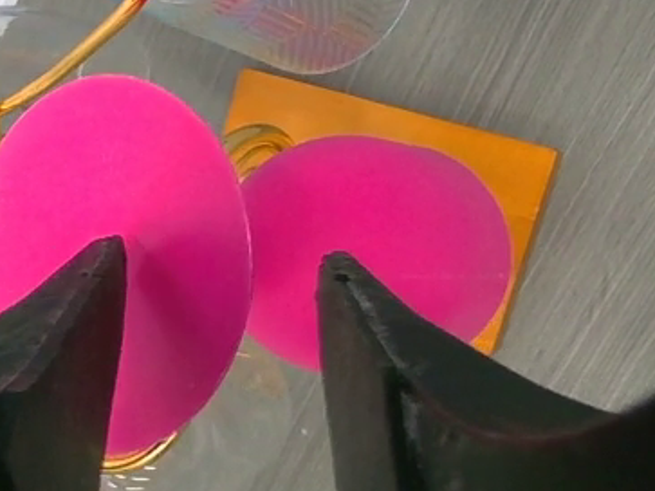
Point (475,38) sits 468 mm from the camera.
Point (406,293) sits 229 mm from the camera.
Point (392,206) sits 232 mm from the camera.
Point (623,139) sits 435 mm from the camera.
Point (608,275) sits 440 mm from the camera.
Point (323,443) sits 518 mm from the camera.
